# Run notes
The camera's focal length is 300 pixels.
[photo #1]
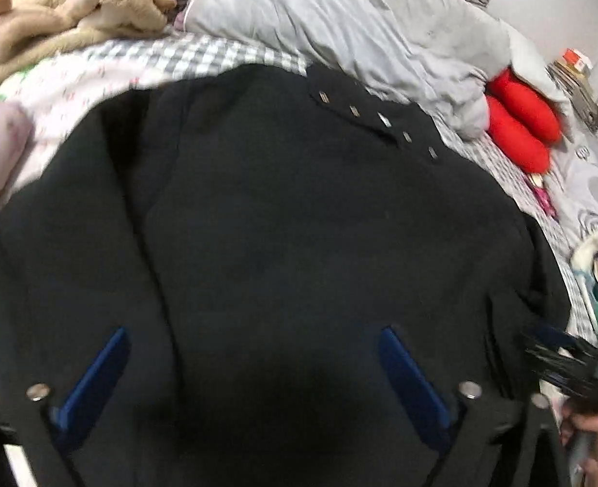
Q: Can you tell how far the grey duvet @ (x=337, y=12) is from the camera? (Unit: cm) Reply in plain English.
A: It's about 43.5 centimetres away.
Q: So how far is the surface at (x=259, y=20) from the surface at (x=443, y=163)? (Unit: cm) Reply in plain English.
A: Looks like 38.5 centimetres.
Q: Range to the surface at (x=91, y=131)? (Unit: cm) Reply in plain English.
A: Maybe 19.2 centimetres.
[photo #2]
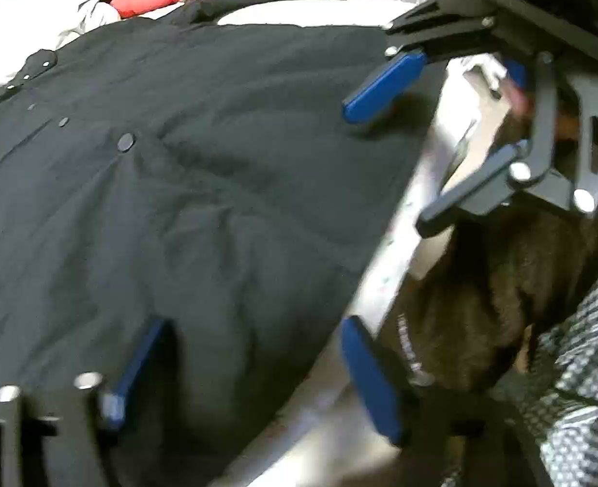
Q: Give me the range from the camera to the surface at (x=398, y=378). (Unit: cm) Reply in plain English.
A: Close to 8.0 centimetres.
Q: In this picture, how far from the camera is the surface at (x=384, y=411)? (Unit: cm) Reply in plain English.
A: Maybe 7.2 centimetres.
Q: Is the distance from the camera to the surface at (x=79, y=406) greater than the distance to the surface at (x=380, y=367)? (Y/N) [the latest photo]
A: N.
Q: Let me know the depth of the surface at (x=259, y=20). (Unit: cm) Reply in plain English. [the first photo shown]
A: 41.3 centimetres or so.
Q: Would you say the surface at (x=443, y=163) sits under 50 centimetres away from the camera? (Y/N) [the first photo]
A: Y.
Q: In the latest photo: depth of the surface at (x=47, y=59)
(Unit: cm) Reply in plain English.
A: Its depth is about 29.3 centimetres.
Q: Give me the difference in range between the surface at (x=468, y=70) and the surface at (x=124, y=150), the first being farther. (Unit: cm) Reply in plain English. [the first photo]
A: 35.1 centimetres more distance.
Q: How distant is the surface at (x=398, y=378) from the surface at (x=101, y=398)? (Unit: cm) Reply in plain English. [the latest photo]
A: I get 8.7 centimetres.
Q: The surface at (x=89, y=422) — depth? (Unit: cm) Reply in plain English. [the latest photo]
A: 5.0 centimetres or so.
